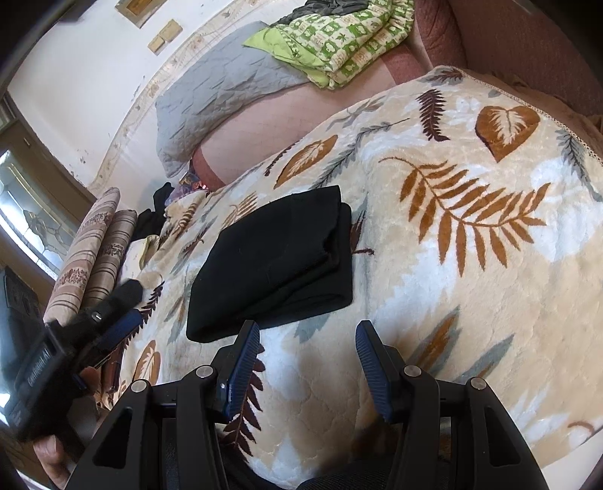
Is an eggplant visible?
No.
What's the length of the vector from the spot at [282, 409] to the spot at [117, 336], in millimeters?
The estimated distance from the spot at [117, 336] to the spot at [282, 409] is 173 mm.
